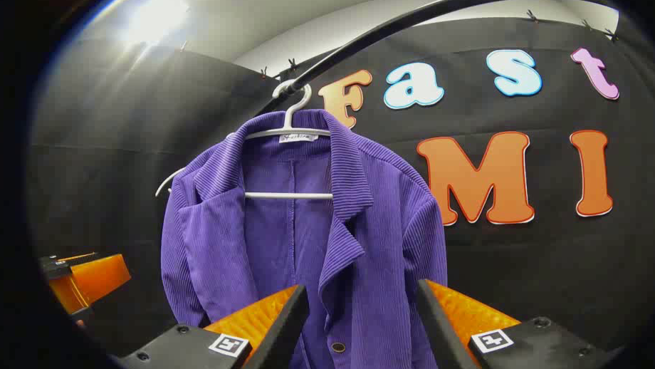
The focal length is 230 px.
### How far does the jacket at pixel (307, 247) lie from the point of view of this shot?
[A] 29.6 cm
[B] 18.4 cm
A

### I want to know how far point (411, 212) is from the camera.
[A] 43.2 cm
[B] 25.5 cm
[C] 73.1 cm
B

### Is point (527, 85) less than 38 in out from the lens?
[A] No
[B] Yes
B

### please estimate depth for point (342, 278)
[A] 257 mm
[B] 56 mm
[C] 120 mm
A

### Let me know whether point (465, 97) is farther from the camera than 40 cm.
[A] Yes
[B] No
A

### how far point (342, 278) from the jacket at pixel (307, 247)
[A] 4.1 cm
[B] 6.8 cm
B

